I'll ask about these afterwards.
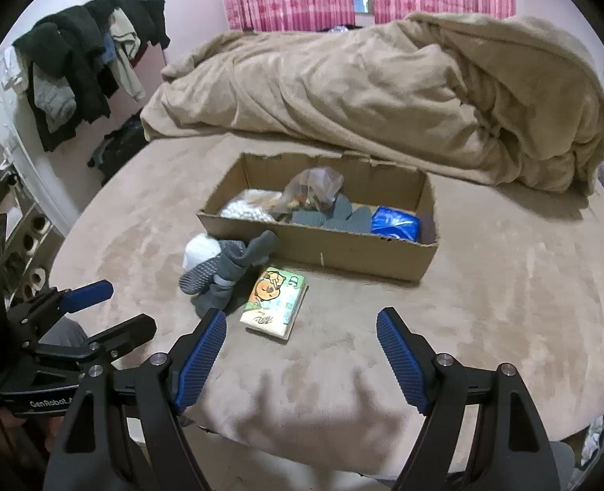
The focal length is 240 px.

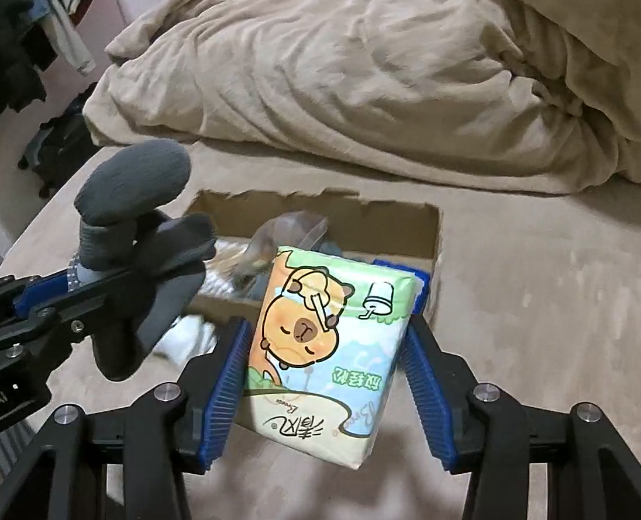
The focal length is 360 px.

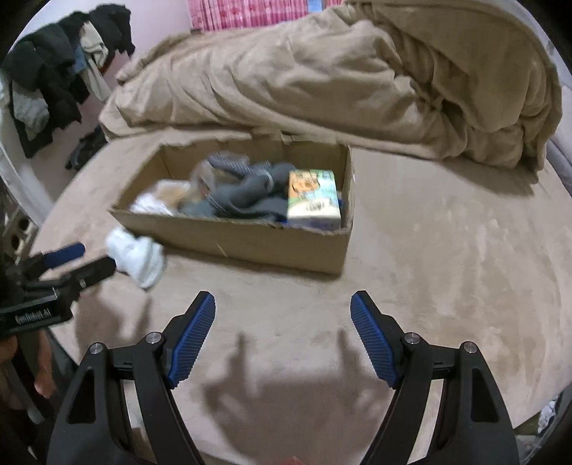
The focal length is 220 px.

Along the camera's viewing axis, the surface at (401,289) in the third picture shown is 7.3 inches out.
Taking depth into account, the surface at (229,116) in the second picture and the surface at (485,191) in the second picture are 14.5 inches apart.
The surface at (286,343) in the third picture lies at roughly 6.7 inches from the camera.
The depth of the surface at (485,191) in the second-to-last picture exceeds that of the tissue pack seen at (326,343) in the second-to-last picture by 11.8 inches.
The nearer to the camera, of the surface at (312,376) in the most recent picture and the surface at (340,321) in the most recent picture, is the surface at (312,376) in the most recent picture.
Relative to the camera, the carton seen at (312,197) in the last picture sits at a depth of 7.6 inches.
